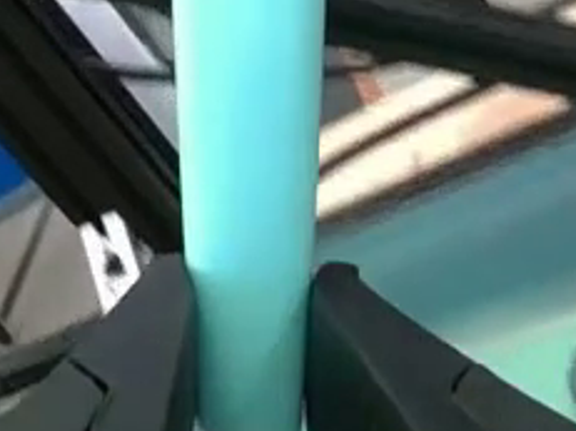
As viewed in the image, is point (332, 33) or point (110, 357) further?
point (332, 33)

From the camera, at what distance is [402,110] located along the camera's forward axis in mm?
441

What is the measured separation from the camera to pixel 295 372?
0.329ft

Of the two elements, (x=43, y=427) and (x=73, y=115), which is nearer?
(x=43, y=427)

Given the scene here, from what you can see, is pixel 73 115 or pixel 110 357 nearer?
pixel 110 357

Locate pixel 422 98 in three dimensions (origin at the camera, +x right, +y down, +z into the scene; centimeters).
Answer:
(6.9, -6.3, 44.0)

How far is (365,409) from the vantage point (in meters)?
0.084

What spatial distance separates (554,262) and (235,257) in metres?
0.229

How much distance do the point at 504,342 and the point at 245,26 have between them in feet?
0.814

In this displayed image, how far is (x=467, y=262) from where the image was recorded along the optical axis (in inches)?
11.93

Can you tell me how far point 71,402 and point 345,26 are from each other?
0.675 feet

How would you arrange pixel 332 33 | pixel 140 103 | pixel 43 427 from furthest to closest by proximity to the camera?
pixel 140 103, pixel 332 33, pixel 43 427

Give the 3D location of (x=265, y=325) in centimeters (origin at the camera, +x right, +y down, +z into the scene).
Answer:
(-0.3, 1.3, 9.5)

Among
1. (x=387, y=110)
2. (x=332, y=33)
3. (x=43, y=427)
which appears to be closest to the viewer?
(x=43, y=427)

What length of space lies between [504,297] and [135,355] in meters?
0.252

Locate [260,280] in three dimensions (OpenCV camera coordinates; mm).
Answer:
(-3, 7, 93)

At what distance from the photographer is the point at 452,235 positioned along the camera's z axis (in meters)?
0.296

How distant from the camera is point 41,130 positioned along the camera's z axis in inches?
11.00

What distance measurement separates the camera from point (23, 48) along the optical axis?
262mm

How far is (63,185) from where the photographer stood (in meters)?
0.296

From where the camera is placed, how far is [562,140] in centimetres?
27.5
